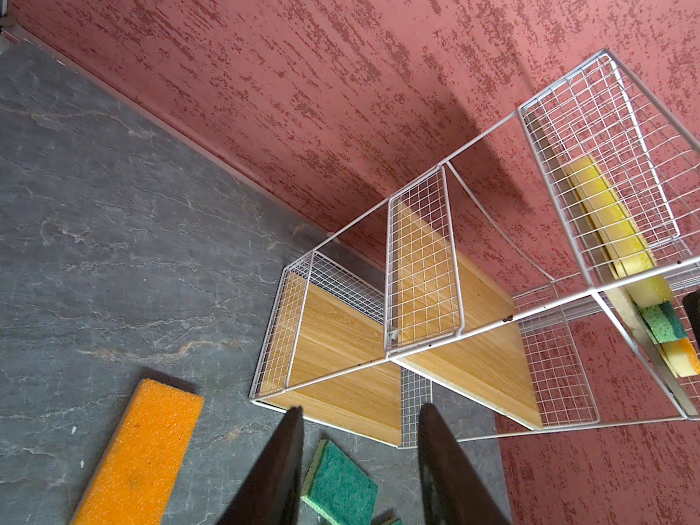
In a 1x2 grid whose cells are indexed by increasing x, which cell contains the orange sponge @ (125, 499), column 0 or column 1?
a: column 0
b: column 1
a
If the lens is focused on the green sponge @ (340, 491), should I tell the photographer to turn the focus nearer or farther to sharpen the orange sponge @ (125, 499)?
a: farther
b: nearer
b
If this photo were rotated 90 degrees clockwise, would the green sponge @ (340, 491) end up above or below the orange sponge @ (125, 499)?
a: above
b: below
b
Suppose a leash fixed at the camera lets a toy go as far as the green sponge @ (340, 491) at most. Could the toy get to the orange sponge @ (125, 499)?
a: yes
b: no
a
